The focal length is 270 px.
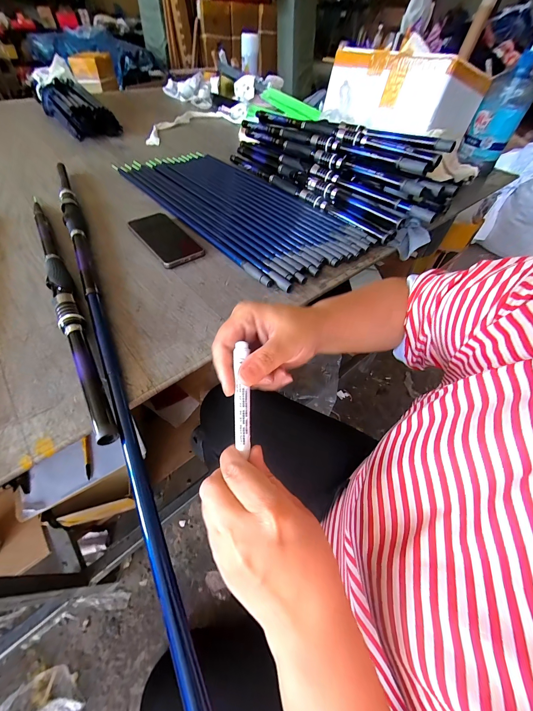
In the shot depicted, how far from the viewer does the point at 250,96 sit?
108.3 cm

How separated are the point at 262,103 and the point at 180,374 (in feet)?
4.157

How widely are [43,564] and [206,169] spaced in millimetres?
1143

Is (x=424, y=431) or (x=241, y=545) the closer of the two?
(x=241, y=545)

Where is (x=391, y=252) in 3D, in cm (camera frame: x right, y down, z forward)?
(23.5, -19.3, 50.8)

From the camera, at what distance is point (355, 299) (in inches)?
12.16

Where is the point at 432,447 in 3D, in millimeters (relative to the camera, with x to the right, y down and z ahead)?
(141, 78, 229)

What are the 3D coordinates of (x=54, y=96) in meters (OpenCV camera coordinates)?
(-0.694, -0.845, 0.883)

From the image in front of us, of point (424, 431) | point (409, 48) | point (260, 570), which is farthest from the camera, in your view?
point (409, 48)

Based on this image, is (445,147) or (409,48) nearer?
(445,147)

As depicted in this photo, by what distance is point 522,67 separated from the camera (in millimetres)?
630

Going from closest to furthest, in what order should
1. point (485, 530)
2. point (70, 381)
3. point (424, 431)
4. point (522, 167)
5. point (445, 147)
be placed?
1. point (485, 530)
2. point (424, 431)
3. point (70, 381)
4. point (445, 147)
5. point (522, 167)

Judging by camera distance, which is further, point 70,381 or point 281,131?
point 281,131

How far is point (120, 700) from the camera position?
684mm

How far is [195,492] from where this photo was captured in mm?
799

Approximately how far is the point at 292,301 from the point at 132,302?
237 millimetres

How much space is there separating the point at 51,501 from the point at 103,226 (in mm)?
673

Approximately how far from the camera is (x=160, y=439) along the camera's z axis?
2.944 feet

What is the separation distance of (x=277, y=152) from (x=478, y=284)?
644 millimetres

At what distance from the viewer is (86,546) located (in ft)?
2.756

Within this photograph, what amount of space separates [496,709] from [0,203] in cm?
91.9

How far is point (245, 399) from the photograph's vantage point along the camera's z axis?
0.668ft

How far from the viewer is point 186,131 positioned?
36.58 inches
